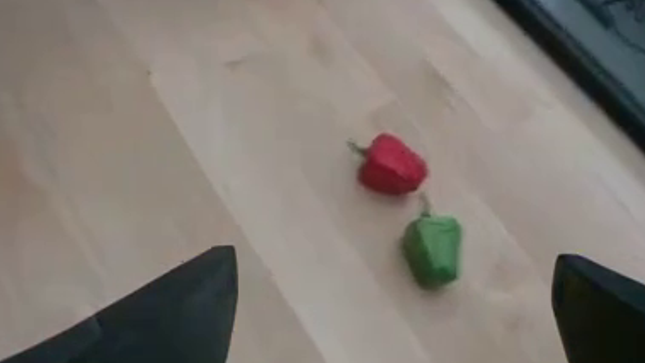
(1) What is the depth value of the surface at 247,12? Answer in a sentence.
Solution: The camera is separated from the surface at 247,12 by 370 millimeters.
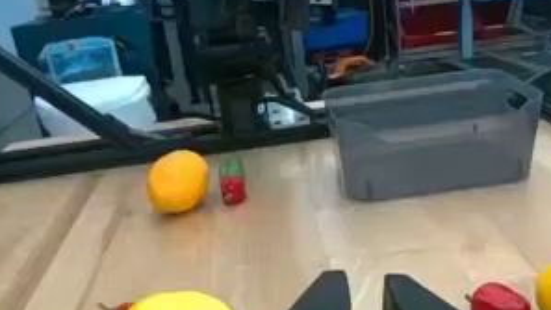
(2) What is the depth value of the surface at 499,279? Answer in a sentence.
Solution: The camera is separated from the surface at 499,279 by 406 millimeters.
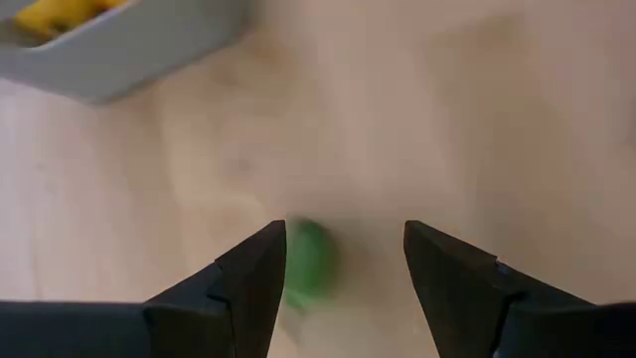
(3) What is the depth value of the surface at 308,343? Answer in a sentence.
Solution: The camera is separated from the surface at 308,343 by 147 millimeters.
